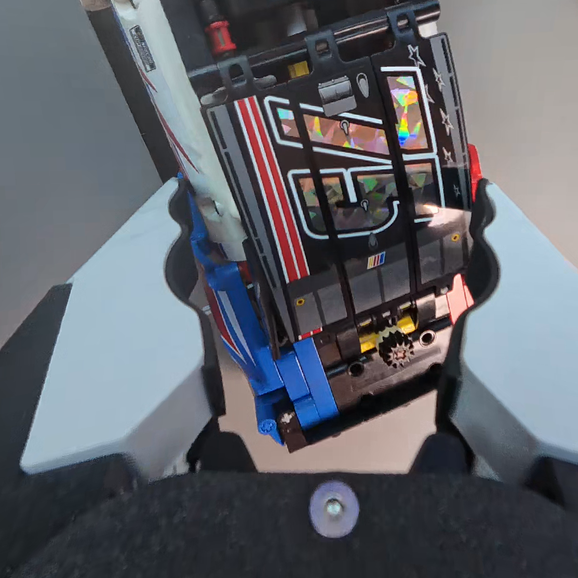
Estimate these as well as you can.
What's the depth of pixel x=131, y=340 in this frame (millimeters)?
Roughly 81 millimeters.
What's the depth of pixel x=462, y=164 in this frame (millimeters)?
Roughly 119 millimeters.
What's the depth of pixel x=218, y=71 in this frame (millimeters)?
Roughly 103 millimeters.
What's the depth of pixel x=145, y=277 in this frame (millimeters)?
Roughly 94 millimeters.
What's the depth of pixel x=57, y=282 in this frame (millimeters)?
Roughly 189 millimeters.
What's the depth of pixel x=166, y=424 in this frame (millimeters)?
Roughly 72 millimeters.
